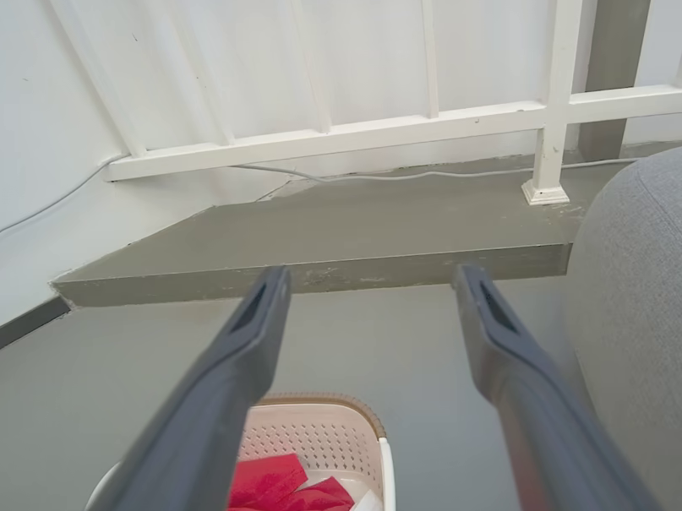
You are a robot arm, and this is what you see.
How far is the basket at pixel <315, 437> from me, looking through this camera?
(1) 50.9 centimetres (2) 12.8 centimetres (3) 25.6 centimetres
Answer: 1
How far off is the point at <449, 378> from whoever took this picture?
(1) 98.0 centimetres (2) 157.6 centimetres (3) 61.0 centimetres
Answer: 3
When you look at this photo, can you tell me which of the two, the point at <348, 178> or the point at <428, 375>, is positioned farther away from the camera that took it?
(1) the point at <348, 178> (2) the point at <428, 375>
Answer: 1
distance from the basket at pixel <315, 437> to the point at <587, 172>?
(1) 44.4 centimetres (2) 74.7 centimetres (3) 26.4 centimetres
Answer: 2
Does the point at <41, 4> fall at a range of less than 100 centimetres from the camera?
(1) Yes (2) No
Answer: 1
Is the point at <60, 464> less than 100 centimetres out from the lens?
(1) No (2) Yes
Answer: 2
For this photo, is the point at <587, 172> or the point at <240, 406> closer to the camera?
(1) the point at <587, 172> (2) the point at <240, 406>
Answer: 2
